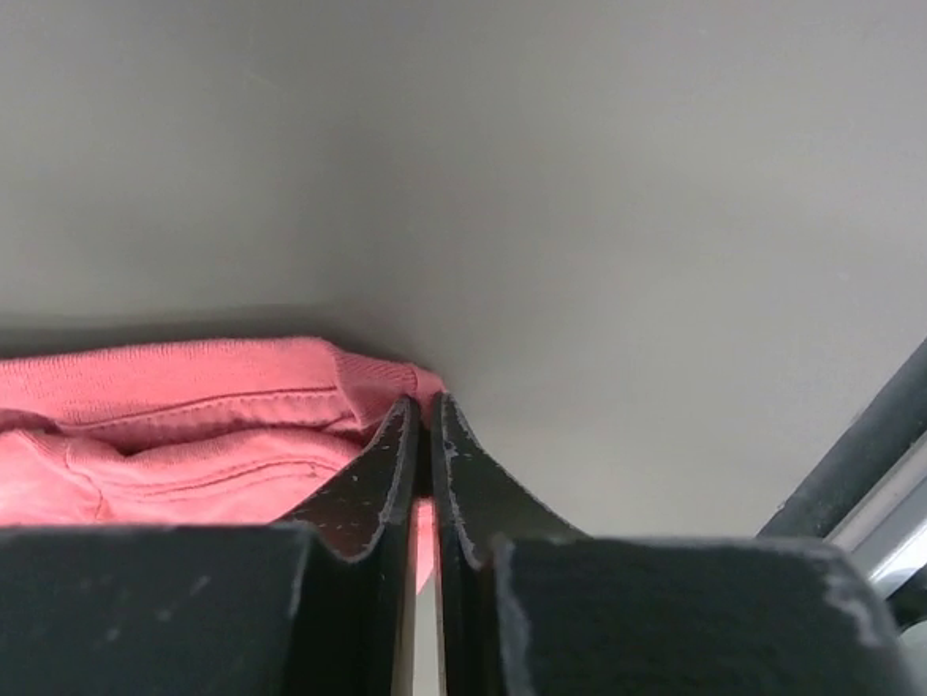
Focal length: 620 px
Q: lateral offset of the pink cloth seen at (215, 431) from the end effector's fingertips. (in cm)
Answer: left 5.1 centimetres
